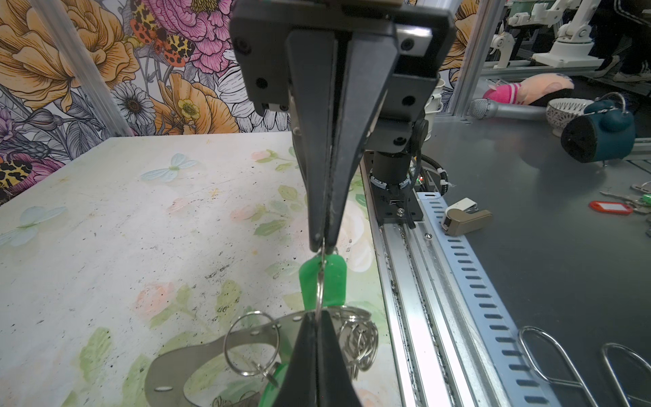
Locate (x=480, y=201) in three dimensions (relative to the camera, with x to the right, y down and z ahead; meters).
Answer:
(0.275, 0.008, 0.387)

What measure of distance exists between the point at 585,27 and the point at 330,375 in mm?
1368

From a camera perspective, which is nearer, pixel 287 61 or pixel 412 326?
pixel 287 61

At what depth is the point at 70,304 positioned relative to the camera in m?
0.290

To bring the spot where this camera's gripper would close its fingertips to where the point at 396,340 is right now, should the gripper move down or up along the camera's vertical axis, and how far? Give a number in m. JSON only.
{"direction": "down", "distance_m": 0.092}

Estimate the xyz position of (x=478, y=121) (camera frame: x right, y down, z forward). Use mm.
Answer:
(429, -188, 611)

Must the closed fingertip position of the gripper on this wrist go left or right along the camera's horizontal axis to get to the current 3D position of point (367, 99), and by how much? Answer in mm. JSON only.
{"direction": "right", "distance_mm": 20}

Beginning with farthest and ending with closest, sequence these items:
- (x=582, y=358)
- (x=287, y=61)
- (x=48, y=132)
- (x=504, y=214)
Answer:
(x=48, y=132), (x=504, y=214), (x=582, y=358), (x=287, y=61)

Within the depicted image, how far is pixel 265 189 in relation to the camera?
44.7 cm

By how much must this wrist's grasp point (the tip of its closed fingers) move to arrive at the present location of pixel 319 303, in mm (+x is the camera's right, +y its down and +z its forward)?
(0, -8, 1)

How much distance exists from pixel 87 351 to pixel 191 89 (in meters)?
0.630

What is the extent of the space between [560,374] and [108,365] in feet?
1.453

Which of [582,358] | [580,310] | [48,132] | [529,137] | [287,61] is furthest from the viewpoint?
[48,132]

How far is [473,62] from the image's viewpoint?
0.563 meters

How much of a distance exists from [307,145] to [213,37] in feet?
2.197

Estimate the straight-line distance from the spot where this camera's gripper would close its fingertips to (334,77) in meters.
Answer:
0.098

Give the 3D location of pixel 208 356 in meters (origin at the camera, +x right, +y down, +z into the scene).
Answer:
(-0.114, 0.155, 0.237)

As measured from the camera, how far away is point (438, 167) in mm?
441

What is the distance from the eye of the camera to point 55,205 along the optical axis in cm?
44.9

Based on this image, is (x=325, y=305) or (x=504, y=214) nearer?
(x=325, y=305)

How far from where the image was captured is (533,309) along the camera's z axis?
9.99 inches

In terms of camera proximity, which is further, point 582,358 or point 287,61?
point 582,358

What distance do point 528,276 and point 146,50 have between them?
0.921m

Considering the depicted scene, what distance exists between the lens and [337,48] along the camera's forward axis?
0.321ft

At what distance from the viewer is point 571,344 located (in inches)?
8.97

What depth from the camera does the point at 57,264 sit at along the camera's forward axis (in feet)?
1.113

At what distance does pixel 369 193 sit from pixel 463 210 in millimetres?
148
